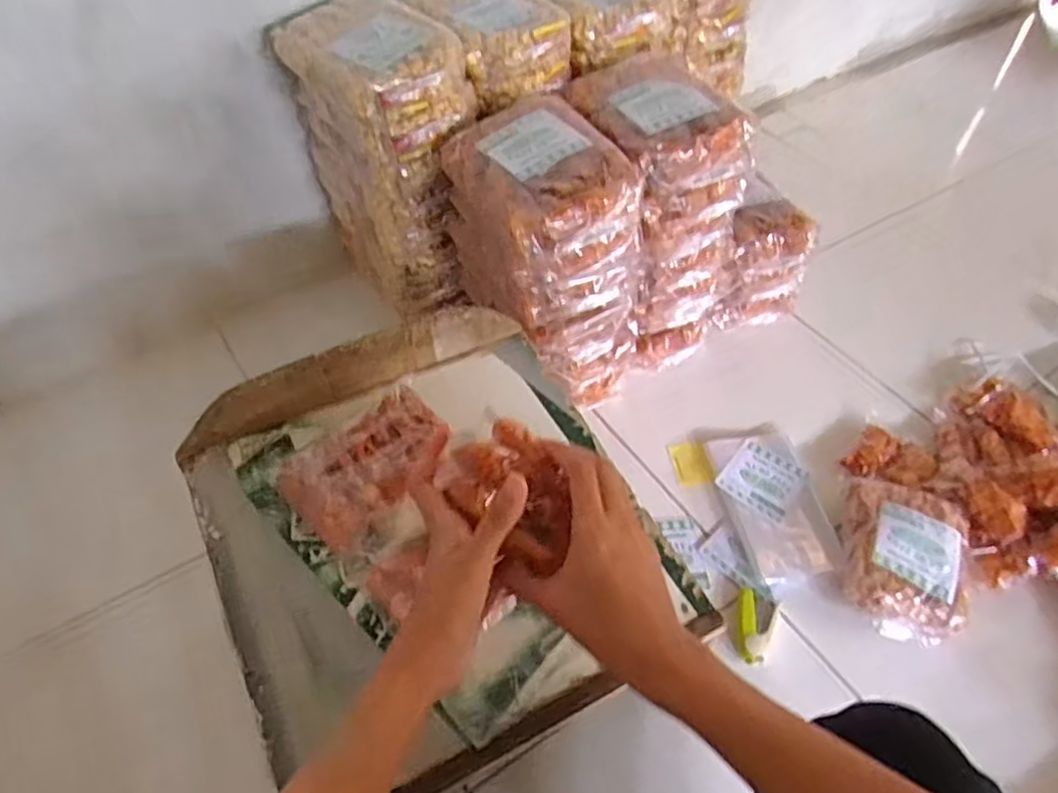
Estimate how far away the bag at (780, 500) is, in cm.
89.9
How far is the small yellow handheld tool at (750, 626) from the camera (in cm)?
78.7
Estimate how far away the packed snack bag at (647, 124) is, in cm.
84.6
